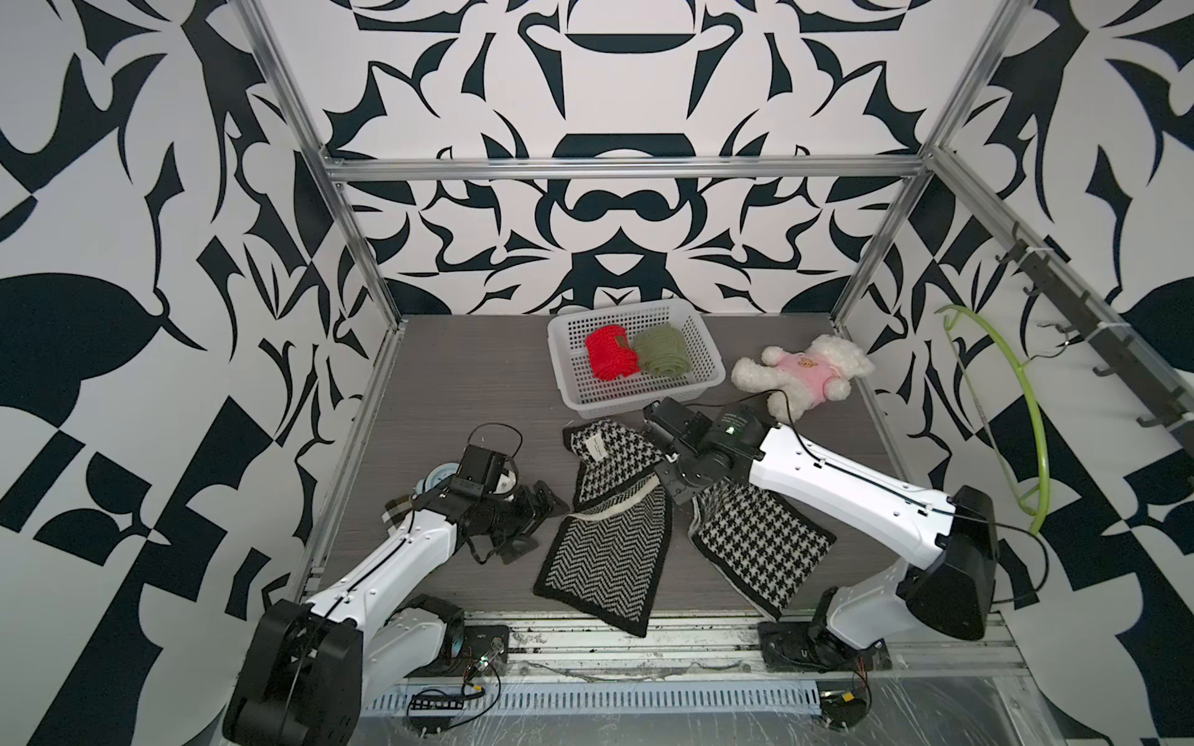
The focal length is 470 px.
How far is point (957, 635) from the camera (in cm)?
44.9
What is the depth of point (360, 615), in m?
0.44
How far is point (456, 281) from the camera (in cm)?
117.7
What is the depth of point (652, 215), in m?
1.04
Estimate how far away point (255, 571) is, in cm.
77.7
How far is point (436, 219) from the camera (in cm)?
103.8
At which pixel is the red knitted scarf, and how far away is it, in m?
(609, 360), 1.041 m
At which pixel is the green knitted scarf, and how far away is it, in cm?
(662, 350), 106.1 cm
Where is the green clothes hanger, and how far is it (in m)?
(1041, 518), 0.656 m
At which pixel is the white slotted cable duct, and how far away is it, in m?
(743, 695), 0.723 m
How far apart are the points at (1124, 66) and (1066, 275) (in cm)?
26.4
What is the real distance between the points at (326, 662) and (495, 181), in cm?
85.6
